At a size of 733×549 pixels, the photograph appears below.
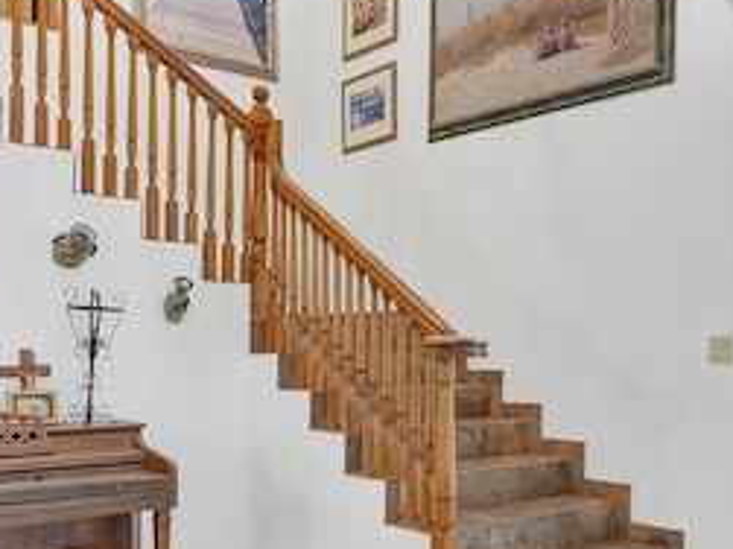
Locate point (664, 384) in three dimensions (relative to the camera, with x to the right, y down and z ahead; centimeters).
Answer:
(141, 52, 387)

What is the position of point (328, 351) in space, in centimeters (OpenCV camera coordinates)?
(-15, 37, 408)

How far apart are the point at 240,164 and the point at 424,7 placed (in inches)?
64.6

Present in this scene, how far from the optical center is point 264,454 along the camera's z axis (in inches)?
177

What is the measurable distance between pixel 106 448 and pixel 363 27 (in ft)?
11.2

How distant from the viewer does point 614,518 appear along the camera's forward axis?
3986 mm

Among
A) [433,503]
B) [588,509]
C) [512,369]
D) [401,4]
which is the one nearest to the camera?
[433,503]

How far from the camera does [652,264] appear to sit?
4.00 metres

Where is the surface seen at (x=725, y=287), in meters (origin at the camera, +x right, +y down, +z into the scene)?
(1.60, 0.06, 3.65)

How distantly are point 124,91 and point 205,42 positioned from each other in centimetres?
87

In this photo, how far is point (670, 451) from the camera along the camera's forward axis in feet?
12.5

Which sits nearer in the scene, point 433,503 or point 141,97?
point 433,503

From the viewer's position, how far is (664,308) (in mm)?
3924

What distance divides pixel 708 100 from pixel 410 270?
232 cm

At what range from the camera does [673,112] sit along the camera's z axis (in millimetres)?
3962

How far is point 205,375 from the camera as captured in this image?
456cm

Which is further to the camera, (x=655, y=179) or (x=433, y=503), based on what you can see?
(x=655, y=179)

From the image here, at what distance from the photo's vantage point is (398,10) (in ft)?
18.9

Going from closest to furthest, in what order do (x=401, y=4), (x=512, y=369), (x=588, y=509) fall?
(x=588, y=509) → (x=512, y=369) → (x=401, y=4)

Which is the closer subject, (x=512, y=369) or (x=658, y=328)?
(x=658, y=328)

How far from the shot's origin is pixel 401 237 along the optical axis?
569 cm

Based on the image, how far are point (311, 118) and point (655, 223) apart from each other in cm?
312

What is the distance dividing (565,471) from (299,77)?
349 centimetres
